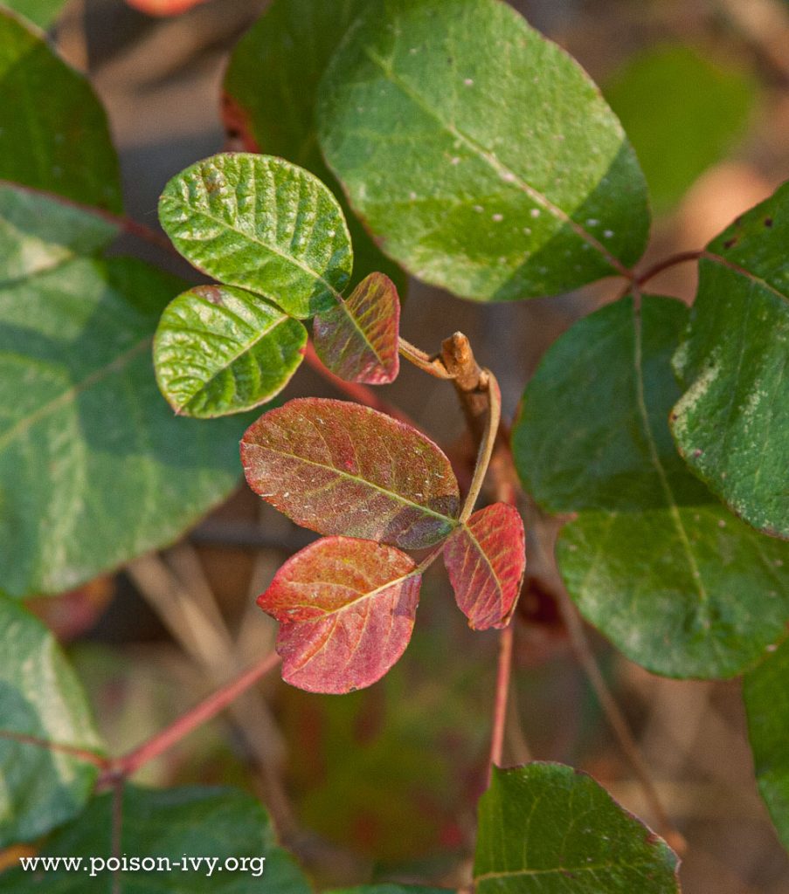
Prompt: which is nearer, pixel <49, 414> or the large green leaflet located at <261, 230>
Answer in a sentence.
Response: When pixel <49, 414> and the large green leaflet located at <261, 230> are compared by distance to the camera, the closer is the large green leaflet located at <261, 230>.

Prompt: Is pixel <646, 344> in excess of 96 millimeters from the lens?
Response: Yes.

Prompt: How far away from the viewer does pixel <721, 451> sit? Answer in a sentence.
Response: The distance between the lens and pixel <721, 451> is 186 millimeters.

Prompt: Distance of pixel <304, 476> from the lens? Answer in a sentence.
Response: In camera coordinates, pixel <304, 476> has a depth of 177 millimeters.

